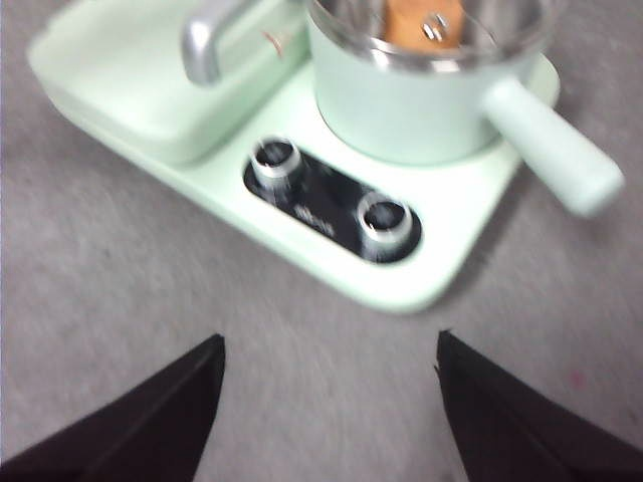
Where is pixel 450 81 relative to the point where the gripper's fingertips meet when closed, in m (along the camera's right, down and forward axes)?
(0.066, -0.117, 0.128)

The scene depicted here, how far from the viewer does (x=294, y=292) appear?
335 millimetres

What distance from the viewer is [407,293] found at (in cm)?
27.5

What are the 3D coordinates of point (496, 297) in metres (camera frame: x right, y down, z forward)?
(0.121, 0.042, 0.328)

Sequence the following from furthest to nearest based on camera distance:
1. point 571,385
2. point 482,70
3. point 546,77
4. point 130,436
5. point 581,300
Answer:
point 546,77
point 581,300
point 571,385
point 482,70
point 130,436

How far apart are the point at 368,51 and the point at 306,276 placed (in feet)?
0.539

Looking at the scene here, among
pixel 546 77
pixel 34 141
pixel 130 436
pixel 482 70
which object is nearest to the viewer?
pixel 130 436

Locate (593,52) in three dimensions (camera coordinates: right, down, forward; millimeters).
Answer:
(261, -186, 451)

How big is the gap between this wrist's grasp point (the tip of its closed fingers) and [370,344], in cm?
19.8

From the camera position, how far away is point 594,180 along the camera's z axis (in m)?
0.229

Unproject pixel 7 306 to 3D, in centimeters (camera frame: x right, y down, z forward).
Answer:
(-23.9, 5.0, 33.7)

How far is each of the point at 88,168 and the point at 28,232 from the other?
72 millimetres

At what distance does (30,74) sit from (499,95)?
1.501ft

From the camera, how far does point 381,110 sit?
0.922 ft

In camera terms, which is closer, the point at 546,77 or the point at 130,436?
the point at 130,436

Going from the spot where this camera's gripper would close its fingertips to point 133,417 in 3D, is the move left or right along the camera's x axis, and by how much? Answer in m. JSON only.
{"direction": "left", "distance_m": 0.036}

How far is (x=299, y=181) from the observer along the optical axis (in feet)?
1.025

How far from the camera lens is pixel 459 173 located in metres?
0.316

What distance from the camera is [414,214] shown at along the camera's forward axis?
29.9cm

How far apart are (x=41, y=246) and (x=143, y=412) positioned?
1.120 ft

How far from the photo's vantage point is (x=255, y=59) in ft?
1.085

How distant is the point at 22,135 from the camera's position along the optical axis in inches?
16.60

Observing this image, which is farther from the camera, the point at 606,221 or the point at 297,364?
the point at 606,221

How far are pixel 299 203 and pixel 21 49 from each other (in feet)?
1.307

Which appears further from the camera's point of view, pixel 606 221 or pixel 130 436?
pixel 606 221

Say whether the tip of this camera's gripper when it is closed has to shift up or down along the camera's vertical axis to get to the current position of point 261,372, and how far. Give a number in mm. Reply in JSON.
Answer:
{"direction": "down", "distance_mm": 60}

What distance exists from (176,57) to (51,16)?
0.295 metres
